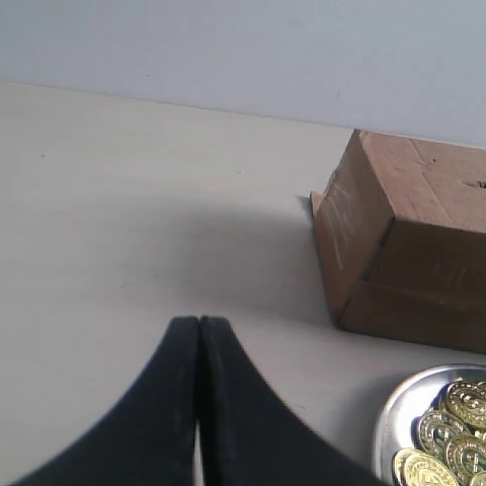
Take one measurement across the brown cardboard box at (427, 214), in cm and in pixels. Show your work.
Physical size ≈ 16.5 cm
Edge pixels: (407, 341), (439, 143)
Size in the image = sqrt((439 - 407)^2 + (341 - 143)^2) = 201 px
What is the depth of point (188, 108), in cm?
67.0
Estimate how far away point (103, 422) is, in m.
0.073
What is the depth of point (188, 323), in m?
0.111
